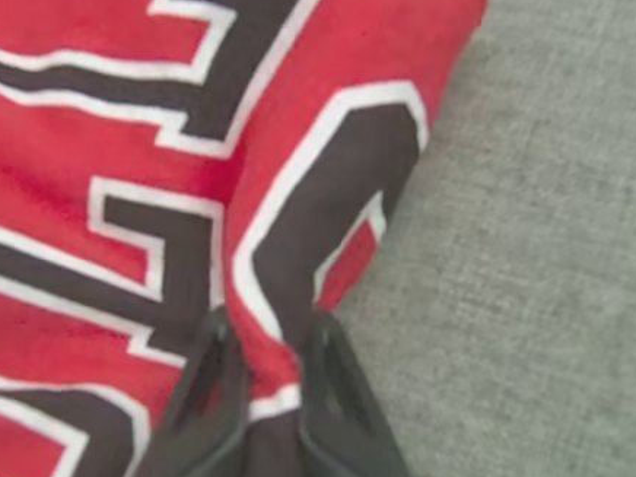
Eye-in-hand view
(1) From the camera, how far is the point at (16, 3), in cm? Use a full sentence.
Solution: The distance from the camera to the point at (16, 3) is 10.5 centimetres.
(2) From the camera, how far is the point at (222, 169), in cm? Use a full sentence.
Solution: The distance from the camera to the point at (222, 169) is 9.6 centimetres.
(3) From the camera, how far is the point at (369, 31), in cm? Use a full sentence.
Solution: The distance from the camera to the point at (369, 31) is 9.9 centimetres.
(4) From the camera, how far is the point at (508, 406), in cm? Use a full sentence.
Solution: The distance from the camera to the point at (508, 406) is 9.3 centimetres.
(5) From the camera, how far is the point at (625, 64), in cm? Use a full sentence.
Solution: The distance from the camera to the point at (625, 64) is 12.3 centimetres.
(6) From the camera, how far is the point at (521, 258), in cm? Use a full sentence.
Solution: The distance from the camera to the point at (521, 258) is 10.5 centimetres.
